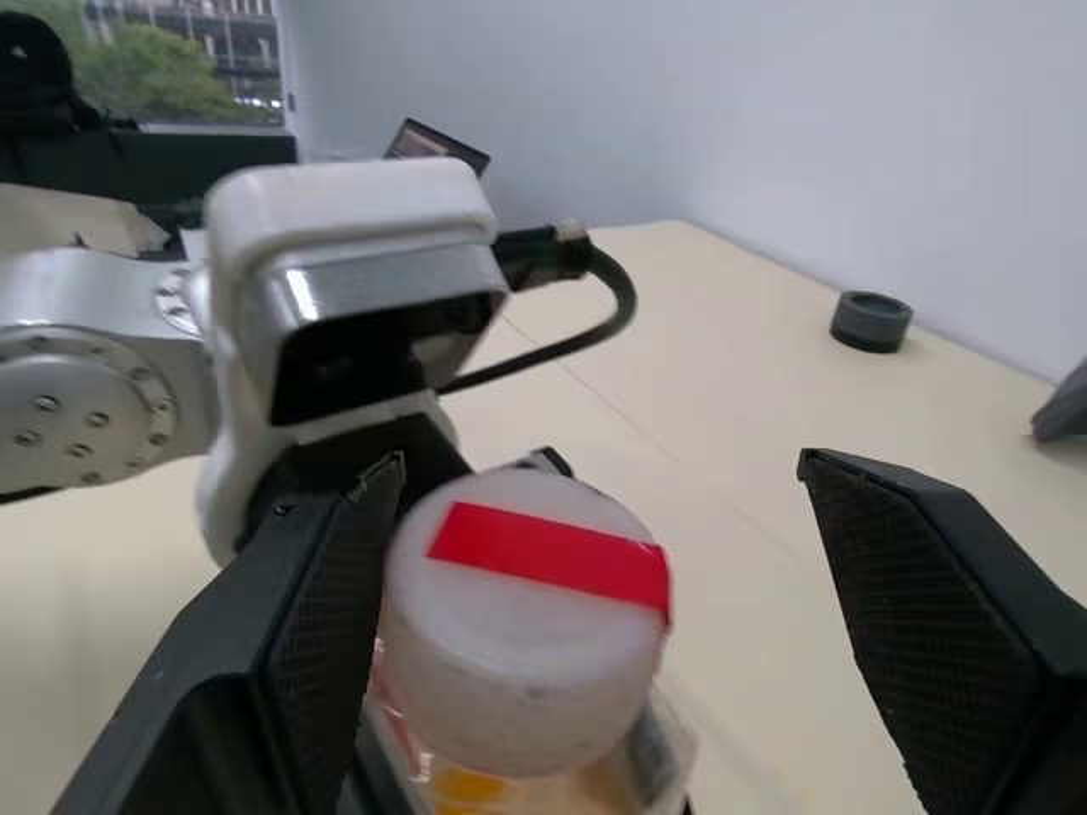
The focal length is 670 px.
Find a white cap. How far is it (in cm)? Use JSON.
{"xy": [518, 678], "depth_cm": 8.6}
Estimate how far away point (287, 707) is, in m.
0.06
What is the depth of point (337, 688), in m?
0.07
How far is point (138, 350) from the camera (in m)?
0.18
